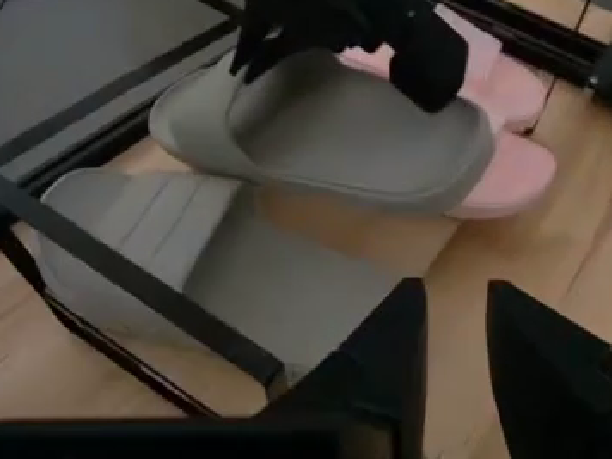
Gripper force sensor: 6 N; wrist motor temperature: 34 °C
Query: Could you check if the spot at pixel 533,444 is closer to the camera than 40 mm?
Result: No.
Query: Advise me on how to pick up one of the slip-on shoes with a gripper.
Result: Pinch it gently by the side edge or the strap, and keep it level while lifting it clear of the frame.
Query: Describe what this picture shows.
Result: Grey and pink slide sandals are on a wood-look surface among black frame bars, with a black gripper at one of the grey ones.
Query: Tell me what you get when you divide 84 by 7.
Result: Dividing 84 by 7 gives 12.
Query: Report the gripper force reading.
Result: 6 N
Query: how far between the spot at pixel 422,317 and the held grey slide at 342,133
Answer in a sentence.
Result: The spot at pixel 422,317 and the held grey slide at 342,133 sit about 271 mm from each other.
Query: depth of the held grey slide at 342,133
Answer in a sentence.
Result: In this image, the depth of the held grey slide at 342,133 is roughly 347 mm.
